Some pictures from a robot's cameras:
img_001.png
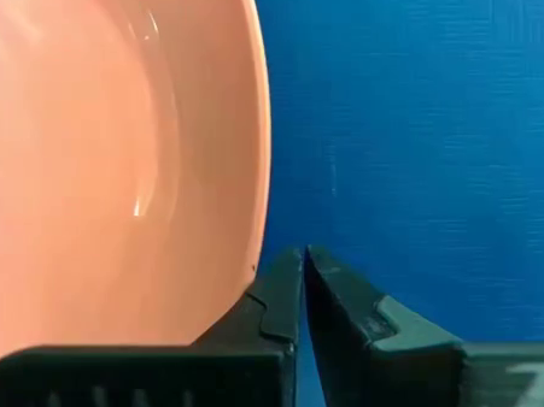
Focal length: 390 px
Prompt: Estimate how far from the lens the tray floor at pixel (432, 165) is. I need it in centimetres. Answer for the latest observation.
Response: 12 centimetres

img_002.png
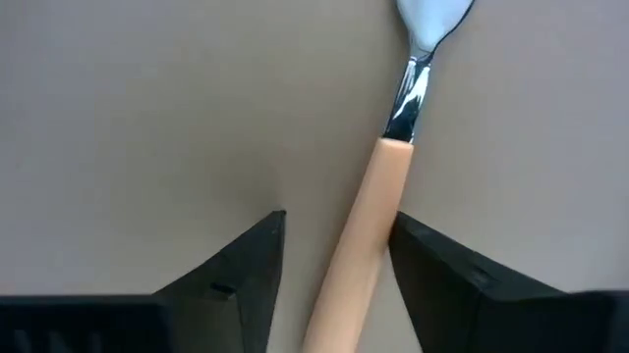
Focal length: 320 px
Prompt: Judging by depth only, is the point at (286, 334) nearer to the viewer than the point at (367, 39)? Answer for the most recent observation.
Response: no

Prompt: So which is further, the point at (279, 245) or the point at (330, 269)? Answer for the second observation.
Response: the point at (330, 269)

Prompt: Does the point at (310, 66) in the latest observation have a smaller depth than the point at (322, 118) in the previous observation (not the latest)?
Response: yes

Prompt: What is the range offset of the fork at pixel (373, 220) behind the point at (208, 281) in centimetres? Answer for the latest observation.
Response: 4 centimetres

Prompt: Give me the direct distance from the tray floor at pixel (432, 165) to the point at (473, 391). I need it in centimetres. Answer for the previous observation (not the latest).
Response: 9 centimetres

